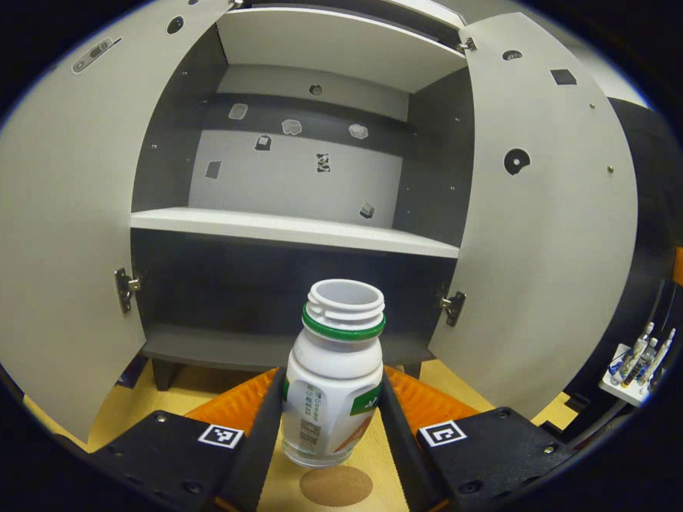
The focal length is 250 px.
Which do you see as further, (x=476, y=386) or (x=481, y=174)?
(x=481, y=174)

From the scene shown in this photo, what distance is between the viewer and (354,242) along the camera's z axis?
30.0cm

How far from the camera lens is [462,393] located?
0.405 metres

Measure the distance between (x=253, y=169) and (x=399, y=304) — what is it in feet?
1.534

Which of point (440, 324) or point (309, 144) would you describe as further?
point (309, 144)

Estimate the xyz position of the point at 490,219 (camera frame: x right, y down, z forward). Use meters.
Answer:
(0.208, -0.057, 0.293)

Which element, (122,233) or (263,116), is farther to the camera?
(263,116)

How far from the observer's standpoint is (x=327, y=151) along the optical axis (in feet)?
1.702

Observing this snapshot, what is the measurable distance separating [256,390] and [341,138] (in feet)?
1.874

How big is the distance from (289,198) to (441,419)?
1.741ft

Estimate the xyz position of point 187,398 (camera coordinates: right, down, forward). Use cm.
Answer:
(-26.6, 28.7, 29.7)

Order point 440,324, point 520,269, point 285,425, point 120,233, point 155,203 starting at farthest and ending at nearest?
1. point 440,324
2. point 155,203
3. point 520,269
4. point 120,233
5. point 285,425

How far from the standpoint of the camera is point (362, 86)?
0.486 m

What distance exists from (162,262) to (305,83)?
0.551 metres

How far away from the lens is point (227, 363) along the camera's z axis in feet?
0.909

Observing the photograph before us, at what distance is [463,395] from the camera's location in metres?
0.400

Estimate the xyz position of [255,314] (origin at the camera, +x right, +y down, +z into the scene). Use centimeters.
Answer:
(-16.0, 12.4, 42.5)

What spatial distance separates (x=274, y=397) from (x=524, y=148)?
1.257ft

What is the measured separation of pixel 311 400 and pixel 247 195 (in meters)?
0.503

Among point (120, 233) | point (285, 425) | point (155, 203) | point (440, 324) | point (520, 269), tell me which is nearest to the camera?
point (285, 425)

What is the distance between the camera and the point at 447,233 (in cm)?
39.8

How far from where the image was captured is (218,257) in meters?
0.494

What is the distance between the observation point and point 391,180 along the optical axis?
57.9 cm
